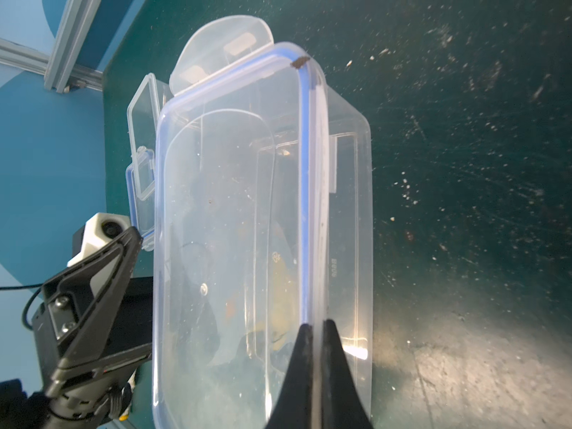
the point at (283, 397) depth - 6.5 centimetres
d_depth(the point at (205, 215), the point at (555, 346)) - 6.7 centimetres
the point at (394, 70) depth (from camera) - 15.4 centimetres
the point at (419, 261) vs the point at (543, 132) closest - The point at (543, 132)
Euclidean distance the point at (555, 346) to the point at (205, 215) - 20.7 centimetres
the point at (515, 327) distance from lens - 11.7 centimetres
